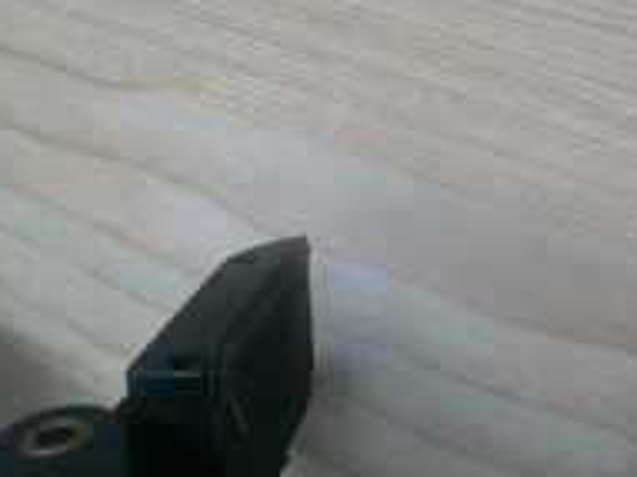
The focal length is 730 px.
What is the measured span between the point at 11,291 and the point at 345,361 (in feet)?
0.182

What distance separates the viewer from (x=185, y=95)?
143mm

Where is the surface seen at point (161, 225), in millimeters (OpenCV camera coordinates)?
(-25, -2, 128)

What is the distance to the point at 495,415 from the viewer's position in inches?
4.00

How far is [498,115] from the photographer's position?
0.425 ft

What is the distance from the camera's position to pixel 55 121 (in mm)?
144

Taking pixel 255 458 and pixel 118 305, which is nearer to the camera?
pixel 255 458

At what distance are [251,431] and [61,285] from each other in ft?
0.207

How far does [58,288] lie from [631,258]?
92 millimetres

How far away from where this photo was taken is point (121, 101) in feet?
0.473

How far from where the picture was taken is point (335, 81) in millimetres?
139

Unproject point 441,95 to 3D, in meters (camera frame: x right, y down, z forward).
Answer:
(0.023, -0.027, 0.134)

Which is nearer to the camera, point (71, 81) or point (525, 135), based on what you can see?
point (525, 135)

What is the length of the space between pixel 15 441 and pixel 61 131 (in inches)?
3.41

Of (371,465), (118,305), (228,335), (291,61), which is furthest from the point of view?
(291,61)

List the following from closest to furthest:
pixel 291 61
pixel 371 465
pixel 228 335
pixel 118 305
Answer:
pixel 228 335, pixel 371 465, pixel 118 305, pixel 291 61

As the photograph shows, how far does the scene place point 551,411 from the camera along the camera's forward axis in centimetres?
10.0

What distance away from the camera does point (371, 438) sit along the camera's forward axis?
0.338ft

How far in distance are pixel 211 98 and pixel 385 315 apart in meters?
0.056

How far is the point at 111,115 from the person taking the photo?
143 mm

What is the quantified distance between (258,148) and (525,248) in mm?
51

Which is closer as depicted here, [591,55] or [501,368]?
[501,368]

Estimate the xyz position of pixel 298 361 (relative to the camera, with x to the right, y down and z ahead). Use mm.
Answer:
(-2, 15, 89)
